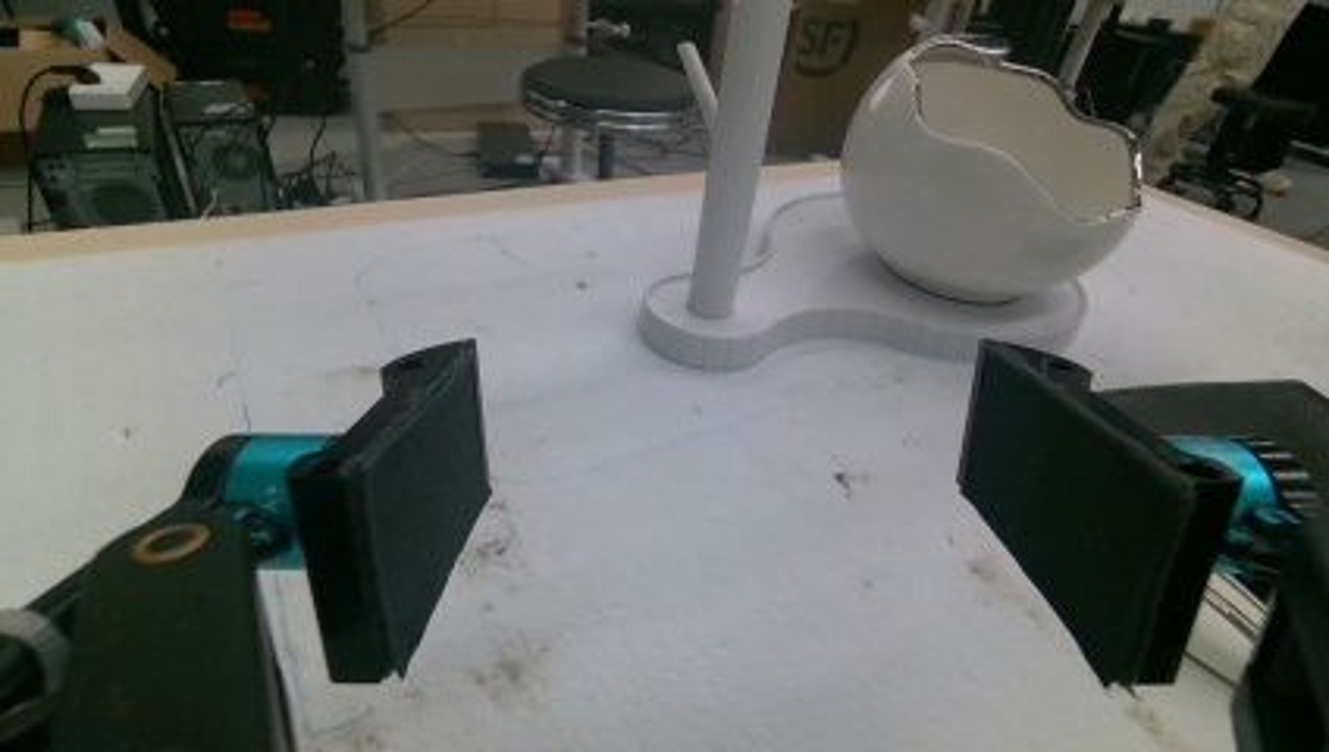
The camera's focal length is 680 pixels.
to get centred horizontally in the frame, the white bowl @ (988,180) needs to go left.
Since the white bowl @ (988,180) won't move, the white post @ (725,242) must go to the right in the image to meet it.
